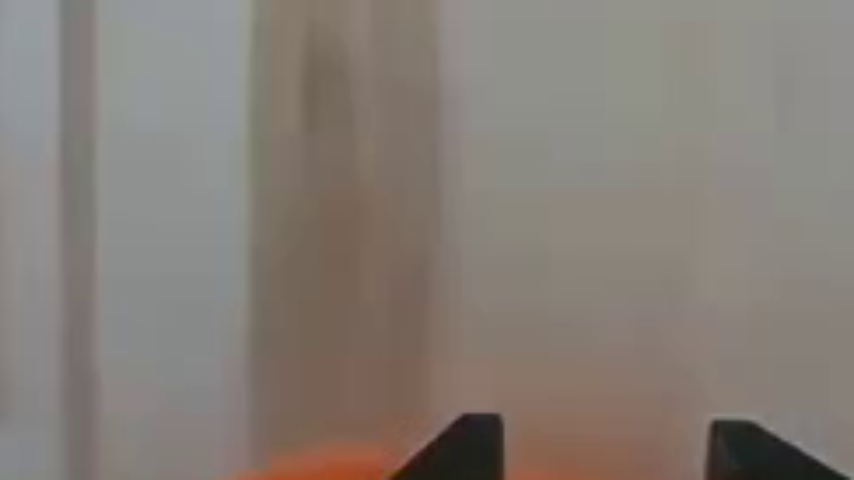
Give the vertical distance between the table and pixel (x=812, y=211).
It's 0.0 inches up.
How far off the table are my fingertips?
I'd estimate 4.2 inches.
